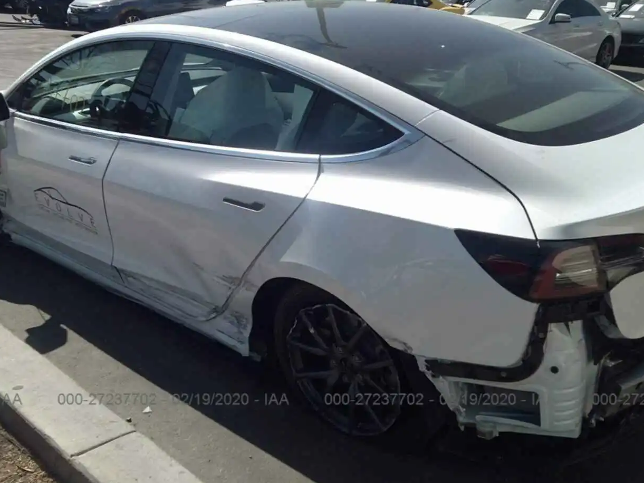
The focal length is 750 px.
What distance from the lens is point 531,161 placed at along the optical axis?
8.25 ft

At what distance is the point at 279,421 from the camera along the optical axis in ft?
10.5

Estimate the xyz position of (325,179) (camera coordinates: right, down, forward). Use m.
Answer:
(0.01, -0.23, 2.77)

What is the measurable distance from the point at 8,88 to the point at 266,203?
226 centimetres

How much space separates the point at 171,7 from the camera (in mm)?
17215

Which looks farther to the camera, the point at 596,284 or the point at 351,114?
the point at 351,114

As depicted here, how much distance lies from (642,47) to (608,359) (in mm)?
15441

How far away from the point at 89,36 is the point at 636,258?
2.98 m

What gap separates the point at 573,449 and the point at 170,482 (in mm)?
1404

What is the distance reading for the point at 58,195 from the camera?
3891 millimetres

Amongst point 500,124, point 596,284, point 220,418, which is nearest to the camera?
point 596,284

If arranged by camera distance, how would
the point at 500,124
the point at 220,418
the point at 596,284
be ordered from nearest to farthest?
the point at 596,284 → the point at 500,124 → the point at 220,418

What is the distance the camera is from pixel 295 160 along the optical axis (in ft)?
9.51

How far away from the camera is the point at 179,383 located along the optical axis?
344 cm

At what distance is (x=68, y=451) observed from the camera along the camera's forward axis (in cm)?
280

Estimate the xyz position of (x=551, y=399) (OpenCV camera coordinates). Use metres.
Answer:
(0.73, 0.50, 2.42)

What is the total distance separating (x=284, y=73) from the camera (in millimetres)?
3060

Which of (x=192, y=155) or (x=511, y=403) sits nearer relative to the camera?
(x=511, y=403)

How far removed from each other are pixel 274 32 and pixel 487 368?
173 centimetres

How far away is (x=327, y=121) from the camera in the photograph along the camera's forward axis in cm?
289

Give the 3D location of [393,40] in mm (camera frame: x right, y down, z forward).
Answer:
(311, -879, 3265)

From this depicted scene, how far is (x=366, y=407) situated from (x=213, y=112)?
4.67 ft

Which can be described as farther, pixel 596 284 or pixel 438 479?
pixel 438 479
